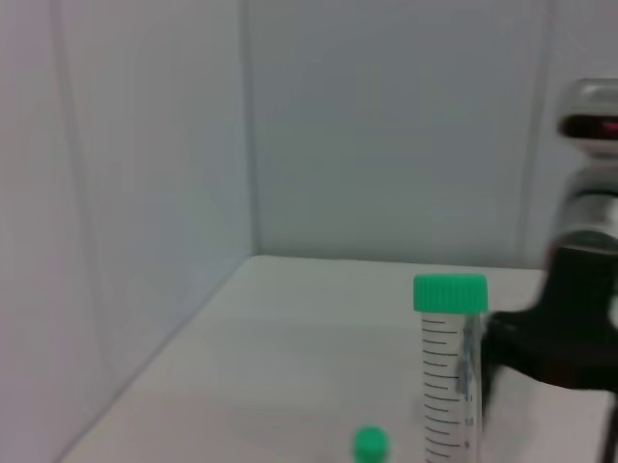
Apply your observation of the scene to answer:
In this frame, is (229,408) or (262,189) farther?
(262,189)

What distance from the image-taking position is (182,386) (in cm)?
58.7

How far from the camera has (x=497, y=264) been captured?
0.838m

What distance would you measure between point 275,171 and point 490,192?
0.991ft

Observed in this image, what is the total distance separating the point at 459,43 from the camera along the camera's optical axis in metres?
0.745

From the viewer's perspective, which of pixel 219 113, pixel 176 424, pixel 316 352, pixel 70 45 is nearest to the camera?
pixel 70 45

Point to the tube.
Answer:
(449, 377)

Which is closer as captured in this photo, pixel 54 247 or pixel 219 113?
pixel 54 247

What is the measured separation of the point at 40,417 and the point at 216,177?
1.201ft

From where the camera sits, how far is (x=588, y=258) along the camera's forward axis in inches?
16.86

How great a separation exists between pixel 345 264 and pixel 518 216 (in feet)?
0.805

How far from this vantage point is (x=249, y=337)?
0.669m

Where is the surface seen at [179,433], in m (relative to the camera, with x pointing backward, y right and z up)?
(-0.521, -0.108, -0.176)

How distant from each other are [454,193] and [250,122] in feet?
0.993

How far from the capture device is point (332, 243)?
0.882m

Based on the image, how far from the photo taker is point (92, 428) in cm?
53.0

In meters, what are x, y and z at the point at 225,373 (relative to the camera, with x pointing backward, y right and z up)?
(-0.604, -0.079, -0.144)

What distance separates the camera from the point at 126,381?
58.3 centimetres
